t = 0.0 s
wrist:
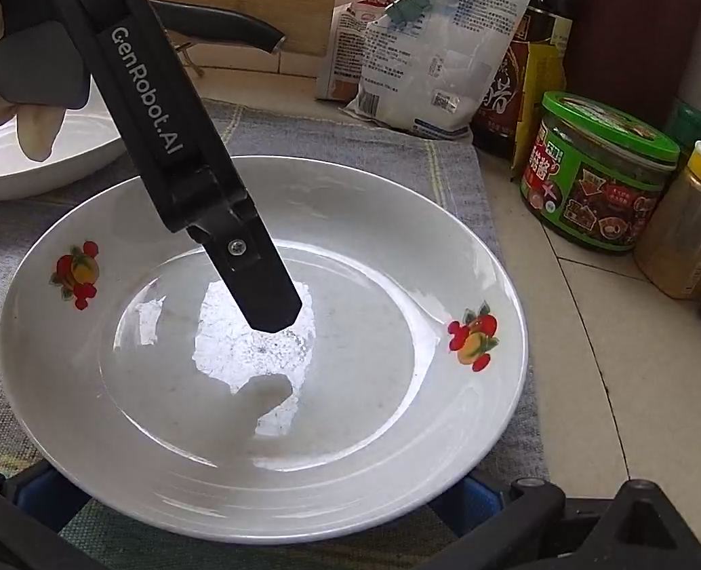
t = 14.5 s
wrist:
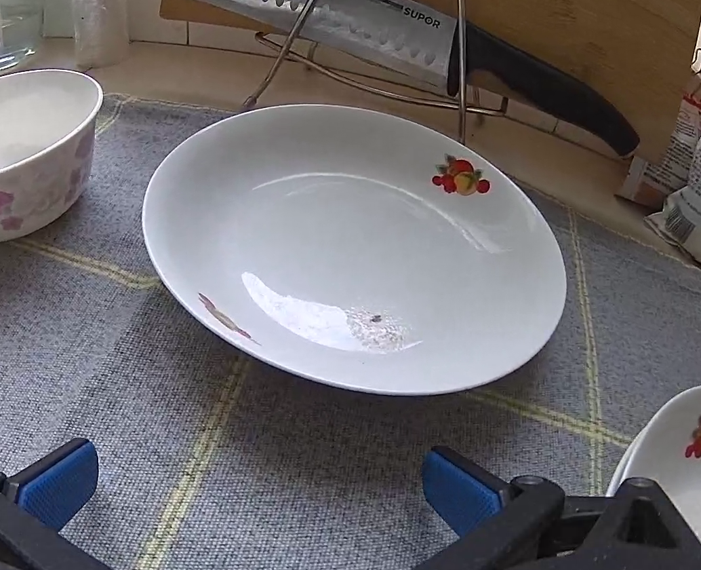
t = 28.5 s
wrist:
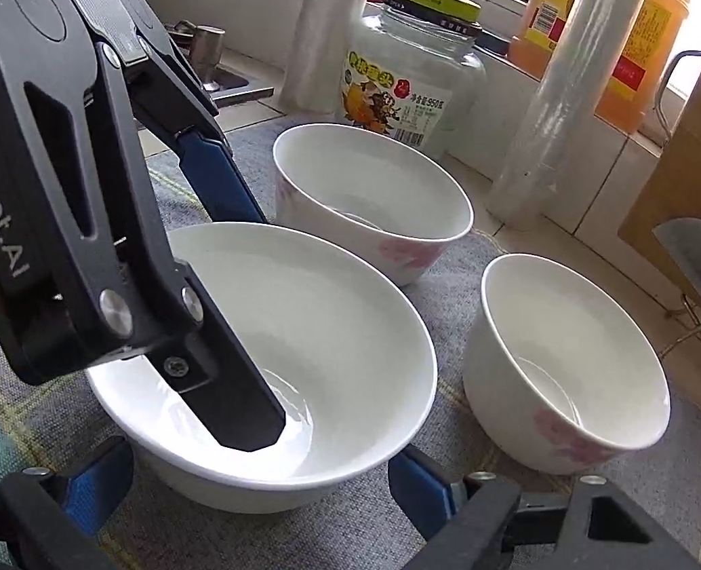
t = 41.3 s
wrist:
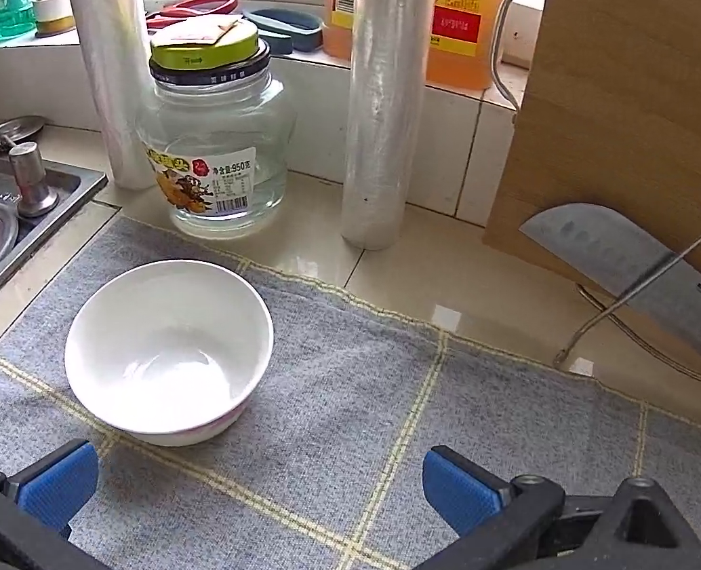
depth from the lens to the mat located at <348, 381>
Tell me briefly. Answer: 291 mm.
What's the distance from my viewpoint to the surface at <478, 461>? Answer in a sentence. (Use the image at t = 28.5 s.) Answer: Its depth is about 210 mm.
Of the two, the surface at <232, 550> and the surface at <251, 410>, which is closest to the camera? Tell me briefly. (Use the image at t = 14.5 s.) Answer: The surface at <232, 550>, I think.
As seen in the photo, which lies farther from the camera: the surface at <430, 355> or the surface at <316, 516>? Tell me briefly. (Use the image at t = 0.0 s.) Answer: Looks like the surface at <430, 355>.
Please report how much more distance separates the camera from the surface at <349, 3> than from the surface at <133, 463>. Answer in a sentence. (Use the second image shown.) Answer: My estimate is 129 mm.
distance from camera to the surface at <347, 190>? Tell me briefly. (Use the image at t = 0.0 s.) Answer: Depth: 214 mm.
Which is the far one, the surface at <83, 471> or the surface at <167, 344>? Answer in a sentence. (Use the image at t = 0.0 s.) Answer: I think the surface at <167, 344>.
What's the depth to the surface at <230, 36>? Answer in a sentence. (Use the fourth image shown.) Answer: It's about 294 mm away.
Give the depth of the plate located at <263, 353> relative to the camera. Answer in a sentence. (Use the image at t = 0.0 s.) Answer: Its depth is about 169 mm.
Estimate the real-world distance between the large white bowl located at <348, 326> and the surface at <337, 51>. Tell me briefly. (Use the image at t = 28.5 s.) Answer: Best guess: 323 mm.
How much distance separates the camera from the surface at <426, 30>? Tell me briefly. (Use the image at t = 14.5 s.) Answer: 275 mm or so.
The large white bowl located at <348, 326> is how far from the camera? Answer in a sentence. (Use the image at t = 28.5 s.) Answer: Its depth is about 186 mm.
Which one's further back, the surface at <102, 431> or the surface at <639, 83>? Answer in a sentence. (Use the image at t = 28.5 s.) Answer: The surface at <639, 83> is deeper.
